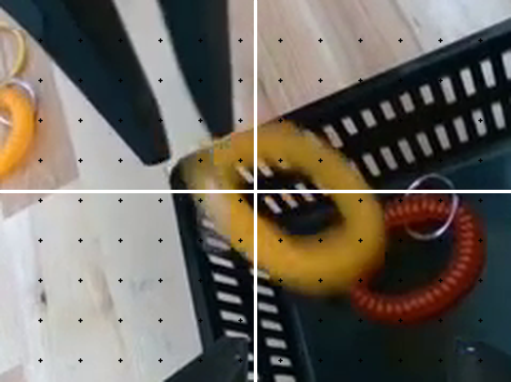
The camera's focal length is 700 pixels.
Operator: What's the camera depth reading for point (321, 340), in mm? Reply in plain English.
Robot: The camera is separated from point (321, 340) by 256 mm.
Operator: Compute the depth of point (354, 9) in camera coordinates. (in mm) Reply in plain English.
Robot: Along the camera's viewing axis, point (354, 9) is 307 mm out.
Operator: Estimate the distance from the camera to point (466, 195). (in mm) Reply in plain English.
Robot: Along the camera's viewing axis, point (466, 195) is 254 mm out.
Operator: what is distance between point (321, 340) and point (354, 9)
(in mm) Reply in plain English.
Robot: The distance of point (321, 340) from point (354, 9) is about 145 mm.
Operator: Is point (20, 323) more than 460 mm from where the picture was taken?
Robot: no
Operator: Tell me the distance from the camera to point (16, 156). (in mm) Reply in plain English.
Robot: The distance from the camera to point (16, 156) comes out to 350 mm.
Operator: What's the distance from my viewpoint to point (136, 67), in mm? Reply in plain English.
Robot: The z-distance from the camera to point (136, 67) is 173 mm.
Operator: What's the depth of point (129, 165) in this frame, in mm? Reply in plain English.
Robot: From the viewpoint of this photo, point (129, 165) is 325 mm away.
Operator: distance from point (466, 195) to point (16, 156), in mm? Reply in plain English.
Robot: Straight-line distance, point (466, 195) to point (16, 156): 220 mm.
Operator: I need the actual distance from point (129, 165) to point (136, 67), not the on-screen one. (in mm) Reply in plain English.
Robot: distance from point (129, 165) to point (136, 67) is roughly 156 mm
